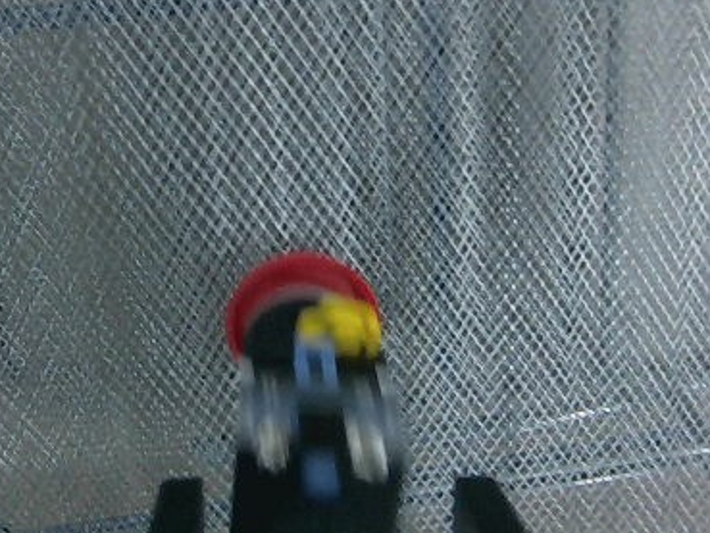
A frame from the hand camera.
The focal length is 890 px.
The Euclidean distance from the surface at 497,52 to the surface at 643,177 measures 8.1 cm.
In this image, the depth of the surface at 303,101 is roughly 33.3 cm.
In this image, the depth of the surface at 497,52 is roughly 33.8 cm.
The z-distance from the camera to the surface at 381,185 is 34.8 cm.
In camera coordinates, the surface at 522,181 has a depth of 35.7 cm.
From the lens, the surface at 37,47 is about 32.2 cm away.
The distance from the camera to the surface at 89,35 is 32.1 cm.
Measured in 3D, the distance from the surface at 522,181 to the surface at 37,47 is 19.5 cm.
